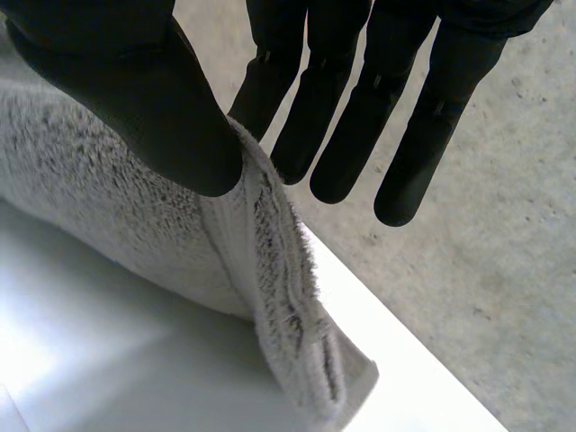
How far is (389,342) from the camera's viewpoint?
0.53 meters

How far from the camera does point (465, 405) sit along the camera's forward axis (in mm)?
532

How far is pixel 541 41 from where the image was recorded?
52.0cm

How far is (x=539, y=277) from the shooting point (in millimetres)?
536

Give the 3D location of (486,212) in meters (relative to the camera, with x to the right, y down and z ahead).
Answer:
(0.322, 0.000, 0.563)

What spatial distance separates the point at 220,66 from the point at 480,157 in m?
0.54

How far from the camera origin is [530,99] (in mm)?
529

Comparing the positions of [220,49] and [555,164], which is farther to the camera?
[220,49]

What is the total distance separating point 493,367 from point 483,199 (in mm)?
274

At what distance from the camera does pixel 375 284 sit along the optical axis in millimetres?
647

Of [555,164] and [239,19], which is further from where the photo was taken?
[239,19]

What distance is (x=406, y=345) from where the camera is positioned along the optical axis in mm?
560

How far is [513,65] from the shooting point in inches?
21.08

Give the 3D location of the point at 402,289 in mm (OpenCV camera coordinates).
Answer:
(209, 135, 627)

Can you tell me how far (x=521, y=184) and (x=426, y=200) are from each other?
140 mm

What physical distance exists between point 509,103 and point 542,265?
0.25 m

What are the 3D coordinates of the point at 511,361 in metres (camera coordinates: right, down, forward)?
(0.361, 0.236, 0.559)

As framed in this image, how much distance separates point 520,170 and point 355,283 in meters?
0.31

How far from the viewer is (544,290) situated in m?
0.53

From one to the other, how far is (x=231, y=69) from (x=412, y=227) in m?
0.48
